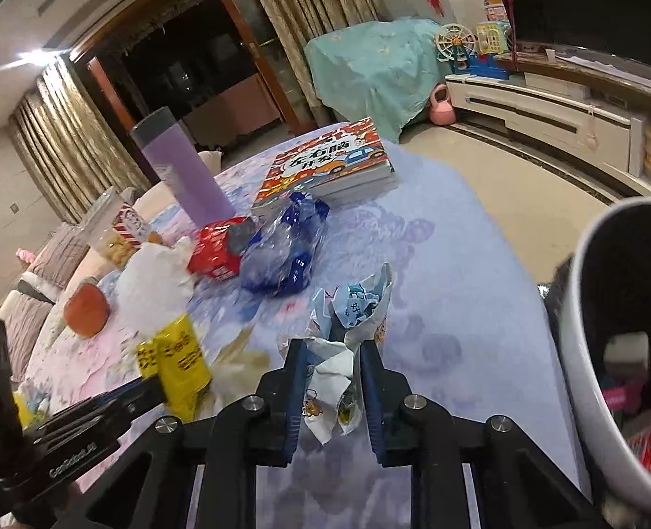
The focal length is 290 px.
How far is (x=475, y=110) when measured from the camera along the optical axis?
1.279 m

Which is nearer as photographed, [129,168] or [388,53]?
[388,53]

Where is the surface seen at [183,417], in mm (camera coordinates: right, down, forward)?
(-96, 102, 158)

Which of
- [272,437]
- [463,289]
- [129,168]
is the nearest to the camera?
[272,437]

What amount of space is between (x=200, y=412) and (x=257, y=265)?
0.390 ft

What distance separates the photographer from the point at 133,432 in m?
0.168

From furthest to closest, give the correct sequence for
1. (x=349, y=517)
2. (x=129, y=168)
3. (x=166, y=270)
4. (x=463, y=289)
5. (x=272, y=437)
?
(x=129, y=168) > (x=166, y=270) > (x=463, y=289) > (x=349, y=517) > (x=272, y=437)

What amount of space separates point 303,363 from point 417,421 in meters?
0.048

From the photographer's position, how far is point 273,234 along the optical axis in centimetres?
22.3

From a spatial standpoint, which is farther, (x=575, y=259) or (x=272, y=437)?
(x=575, y=259)

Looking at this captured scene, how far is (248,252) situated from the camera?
218 mm

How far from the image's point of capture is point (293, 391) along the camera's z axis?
0.277 feet

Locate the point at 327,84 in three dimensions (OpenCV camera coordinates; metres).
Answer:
(0.008, -1.343, 1.866)

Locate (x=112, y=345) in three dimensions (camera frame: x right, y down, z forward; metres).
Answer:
(-0.289, 0.107, 0.304)

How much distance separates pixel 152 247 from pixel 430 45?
180.4cm

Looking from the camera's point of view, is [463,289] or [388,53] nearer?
[463,289]

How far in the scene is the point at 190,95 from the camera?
279.2cm

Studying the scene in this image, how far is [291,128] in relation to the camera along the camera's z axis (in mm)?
2507

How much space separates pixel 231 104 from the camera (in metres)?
3.059

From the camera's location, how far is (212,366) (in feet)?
0.656

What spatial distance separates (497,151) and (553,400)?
1.424 metres

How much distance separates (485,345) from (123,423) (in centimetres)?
20.1
